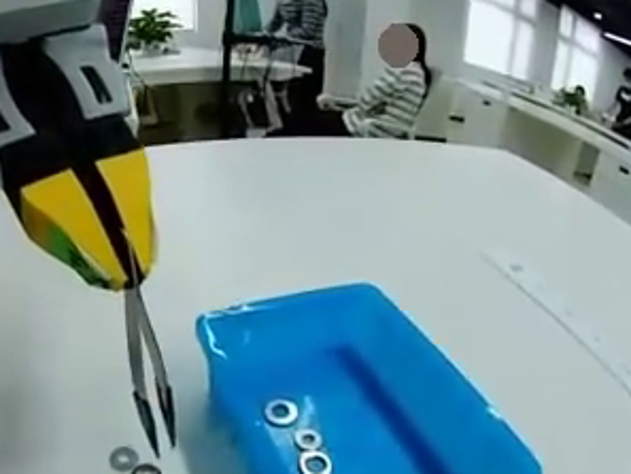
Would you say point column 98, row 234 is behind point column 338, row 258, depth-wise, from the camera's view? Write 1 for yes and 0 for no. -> 0
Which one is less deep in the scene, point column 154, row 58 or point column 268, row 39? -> Looks like point column 268, row 39.
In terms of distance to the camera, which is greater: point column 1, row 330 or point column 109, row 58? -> Point column 1, row 330 is the more distant one.
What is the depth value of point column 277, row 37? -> The camera is 177.1 cm from point column 277, row 37.
